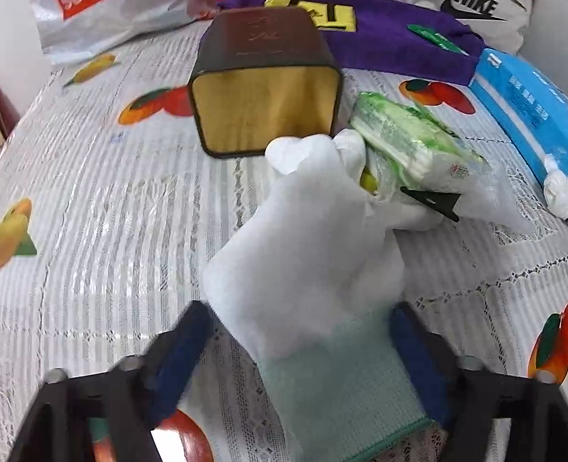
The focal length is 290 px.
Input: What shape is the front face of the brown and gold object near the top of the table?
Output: It is roughly a rectangle with rounded corners.
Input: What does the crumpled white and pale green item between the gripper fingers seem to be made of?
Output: Soft, thin fabric
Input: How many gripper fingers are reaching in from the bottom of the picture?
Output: There are two gripper fingers.
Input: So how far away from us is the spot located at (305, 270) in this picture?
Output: about 9.9 centimeters
